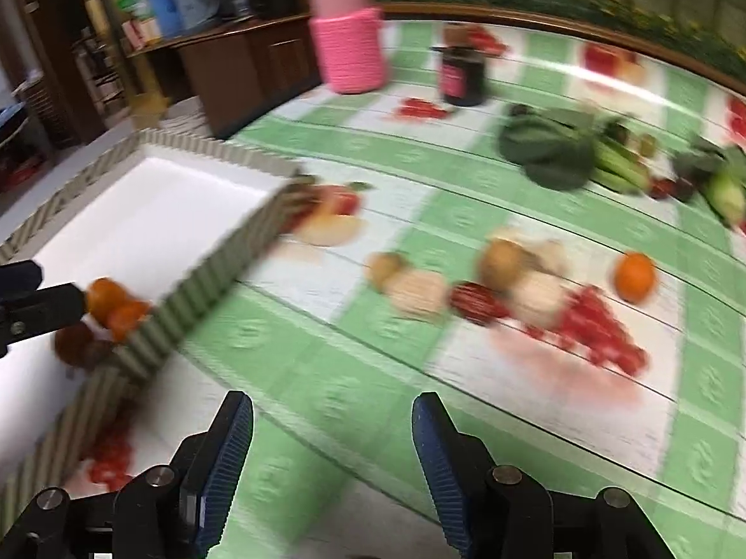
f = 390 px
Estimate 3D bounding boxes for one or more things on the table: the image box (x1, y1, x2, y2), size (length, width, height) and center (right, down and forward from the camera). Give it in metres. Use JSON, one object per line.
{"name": "brown potato", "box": [477, 239, 530, 292], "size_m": [0.025, 0.016, 0.037], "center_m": [0.068, 0.000, 0.199]}
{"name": "brown potato", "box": [365, 252, 409, 293], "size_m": [0.021, 0.018, 0.019], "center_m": [0.007, -0.003, 0.222]}

